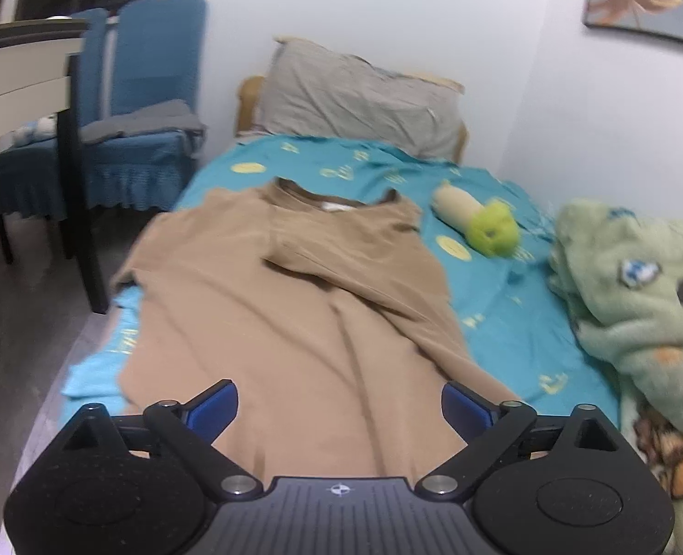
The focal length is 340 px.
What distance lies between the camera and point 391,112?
1.002 metres

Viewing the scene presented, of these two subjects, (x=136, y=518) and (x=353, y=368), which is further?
(x=353, y=368)

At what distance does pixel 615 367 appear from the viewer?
34.8 cm

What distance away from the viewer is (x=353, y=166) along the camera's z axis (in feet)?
2.568

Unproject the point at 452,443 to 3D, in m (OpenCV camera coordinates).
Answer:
(0.084, 0.123, 0.226)

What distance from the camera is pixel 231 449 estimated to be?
0.206 m

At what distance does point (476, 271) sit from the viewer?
52.2 cm

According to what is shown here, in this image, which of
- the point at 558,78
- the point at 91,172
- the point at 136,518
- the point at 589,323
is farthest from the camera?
the point at 558,78

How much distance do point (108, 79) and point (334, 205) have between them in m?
1.155

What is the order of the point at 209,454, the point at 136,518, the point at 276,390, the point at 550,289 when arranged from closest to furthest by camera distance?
the point at 136,518, the point at 209,454, the point at 276,390, the point at 550,289

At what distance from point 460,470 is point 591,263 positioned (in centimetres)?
50.9

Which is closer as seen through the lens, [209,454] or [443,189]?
[209,454]

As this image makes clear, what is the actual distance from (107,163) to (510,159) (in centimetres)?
150.0

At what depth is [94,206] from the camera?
0.890 meters

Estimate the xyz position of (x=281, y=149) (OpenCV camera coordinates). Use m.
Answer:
(-0.152, -0.325, 0.821)

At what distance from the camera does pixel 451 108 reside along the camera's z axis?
106.8 cm

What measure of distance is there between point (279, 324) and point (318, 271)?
0.089 metres

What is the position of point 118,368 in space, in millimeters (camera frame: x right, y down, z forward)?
(-199, 77, 251)

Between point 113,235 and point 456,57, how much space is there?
1479mm

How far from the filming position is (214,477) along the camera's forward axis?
58 mm

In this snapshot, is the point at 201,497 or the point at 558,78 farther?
the point at 558,78

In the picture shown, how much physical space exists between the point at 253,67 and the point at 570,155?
45.96 inches

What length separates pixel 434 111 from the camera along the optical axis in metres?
1.038
